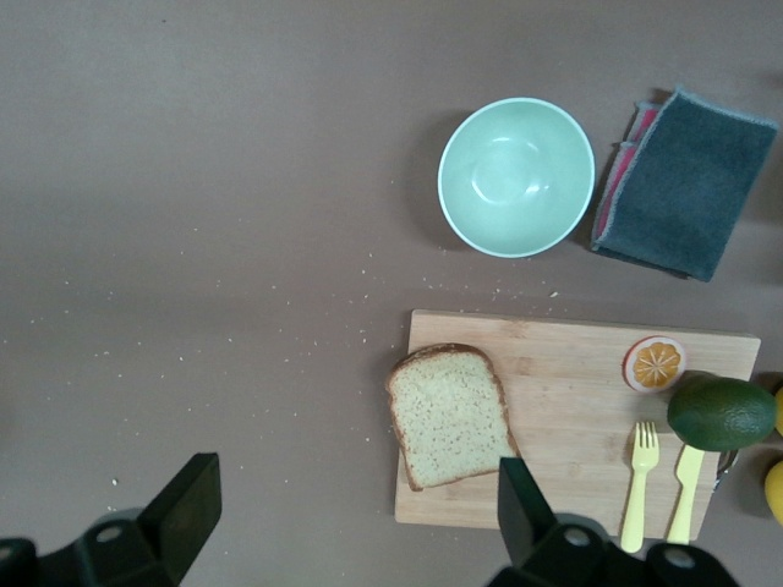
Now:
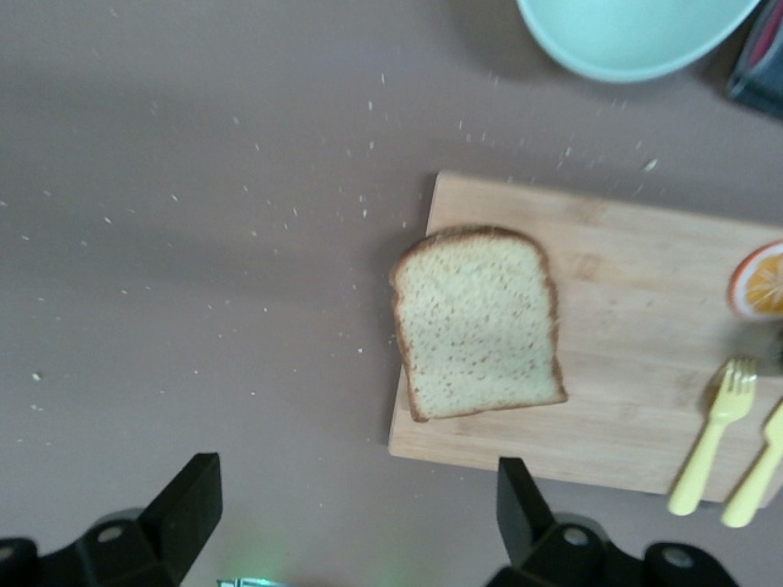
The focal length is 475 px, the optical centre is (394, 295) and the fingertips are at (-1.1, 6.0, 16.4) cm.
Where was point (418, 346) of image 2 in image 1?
[409, 432]
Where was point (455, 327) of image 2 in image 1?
[434, 416]
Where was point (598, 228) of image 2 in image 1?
[525, 338]
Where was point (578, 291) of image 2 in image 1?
[519, 383]
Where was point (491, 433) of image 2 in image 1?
[473, 496]
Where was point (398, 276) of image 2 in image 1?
[391, 384]
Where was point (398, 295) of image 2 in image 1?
[392, 397]
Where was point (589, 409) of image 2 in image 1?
[543, 469]
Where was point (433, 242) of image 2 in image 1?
[413, 359]
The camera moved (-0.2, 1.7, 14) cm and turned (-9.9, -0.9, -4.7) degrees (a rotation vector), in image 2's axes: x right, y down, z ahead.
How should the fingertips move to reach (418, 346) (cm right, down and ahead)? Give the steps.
Same point in image 1: (409, 432)
Lens distortion: small, but the shift is too small to rely on once the turn is undone
Estimated depth ≈ 32.7 cm
Right of the camera = (x - centre x) × depth / focal length = (418 - 394) × 32.7 / 475 = 1.7 cm
Down from the camera = (y - centre y) × depth / focal length = (346 - 295) × 32.7 / 475 = 3.5 cm
Offset = (right, down, depth) - fingertips = (1.7, 3.5, 32.7) - (-1.1, 6.0, 16.4) = (2.8, -2.5, 16.3) cm
Would the fingertips close on that exact spot? no
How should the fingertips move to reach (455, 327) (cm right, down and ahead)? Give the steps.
Same point in image 1: (434, 416)
Lens distortion: small
Corrected for the turn = (434, 416) rotated by (9.9, 0.9, 4.7) degrees = (434, 335)
Disparity in x = 434 - 455 = -21 px
Pixels from centre = 434 - 394 = 40 px
Depth = (focal length × move right - pixels from centre × move ahead) / disparity = (475 × (-0.2) - 40 × 14) / (-21) = (-95 - 560) / (-21) = -655 / (-21) = 31.2 cm
Right of the camera = (x - centre x) × depth / focal length = (455 - 394) × 31.2 / 475 = 4.0 cm
Down from the camera = (y - centre y) × depth / focal length = (327 - 295) × 31.2 / 475 = 2.1 cm
Offset = (right, down, depth) - fingertips = (4.0, 2.1, 31.2) - (-1.1, 6.0, 16.4) = (5.1, -3.9, 14.8) cm
Would the fingertips close on that exact spot? no
